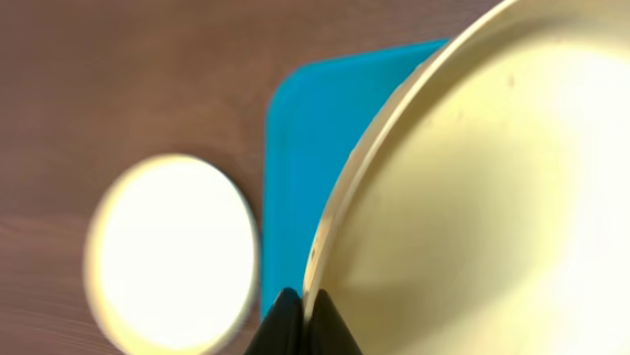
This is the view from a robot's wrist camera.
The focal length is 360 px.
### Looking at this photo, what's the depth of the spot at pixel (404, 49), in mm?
Approximately 285 mm.

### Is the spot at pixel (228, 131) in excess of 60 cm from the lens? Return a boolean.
False

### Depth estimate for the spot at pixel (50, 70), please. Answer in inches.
Approximately 19.4 in.

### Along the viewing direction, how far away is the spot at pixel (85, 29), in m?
Approximately 0.478 m.

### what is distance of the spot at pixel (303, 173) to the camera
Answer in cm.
Approximately 31.3 cm.

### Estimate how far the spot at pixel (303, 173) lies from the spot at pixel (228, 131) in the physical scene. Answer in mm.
Approximately 97 mm.

